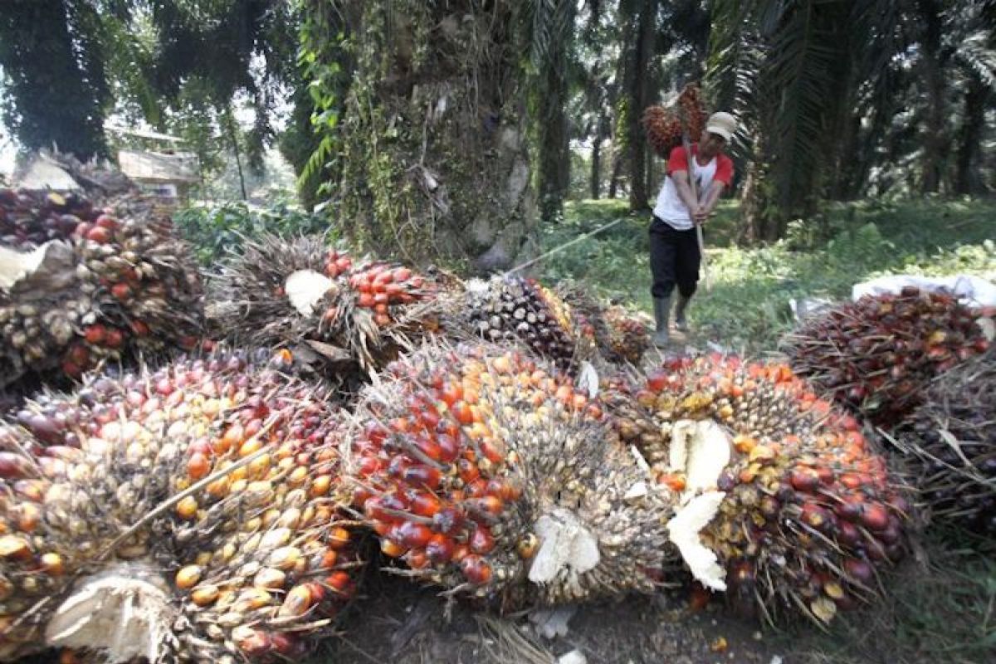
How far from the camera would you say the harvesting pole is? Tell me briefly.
Roughly 4.91 m from the viewpoint.
